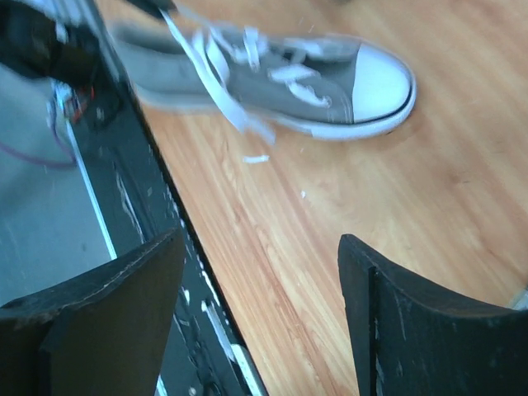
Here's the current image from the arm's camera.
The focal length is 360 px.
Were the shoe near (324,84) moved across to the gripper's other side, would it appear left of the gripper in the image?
yes
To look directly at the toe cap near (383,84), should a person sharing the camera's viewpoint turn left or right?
right
